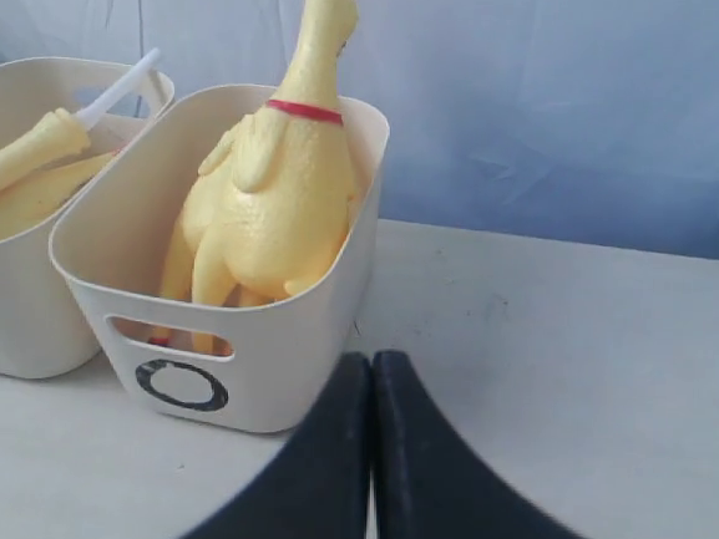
The camera sees the spot at pixel (148, 162) at a depth of 462 mm.
When the spot at pixel (28, 237) and the spot at pixel (555, 427) are compared by distance to the camera, the closer is the spot at pixel (28, 237).
When the spot at pixel (6, 345) and the spot at pixel (408, 19) are compared by camera distance, the farther is the spot at pixel (408, 19).
